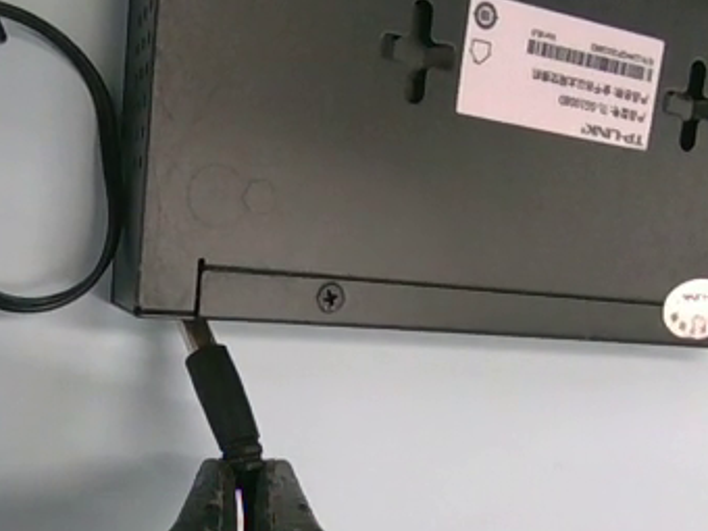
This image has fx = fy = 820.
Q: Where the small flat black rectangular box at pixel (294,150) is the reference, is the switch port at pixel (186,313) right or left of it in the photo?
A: Left.
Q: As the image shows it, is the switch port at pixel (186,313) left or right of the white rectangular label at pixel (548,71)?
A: Left.
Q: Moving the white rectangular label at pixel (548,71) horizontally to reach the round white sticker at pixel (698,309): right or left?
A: Right.
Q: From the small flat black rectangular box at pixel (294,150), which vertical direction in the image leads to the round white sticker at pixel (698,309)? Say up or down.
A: Down.
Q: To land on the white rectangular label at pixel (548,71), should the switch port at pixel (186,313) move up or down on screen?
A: Up.
